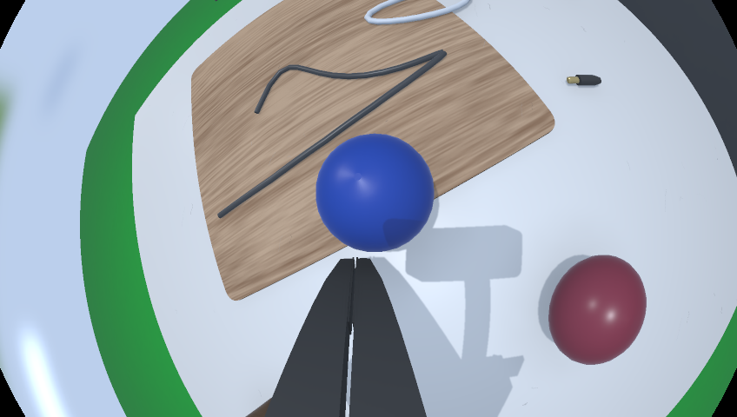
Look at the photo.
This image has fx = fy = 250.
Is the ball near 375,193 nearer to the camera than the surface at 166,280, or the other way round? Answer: Closer: the ball near 375,193
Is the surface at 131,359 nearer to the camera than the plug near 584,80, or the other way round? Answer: Closer: the plug near 584,80
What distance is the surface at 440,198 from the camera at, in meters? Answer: Maybe 0.145 meters.
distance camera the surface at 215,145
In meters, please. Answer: It's about 0.201 meters away.
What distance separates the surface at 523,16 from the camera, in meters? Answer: Somewhere near 0.147 meters.
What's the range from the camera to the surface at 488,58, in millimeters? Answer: About 148 millimeters.
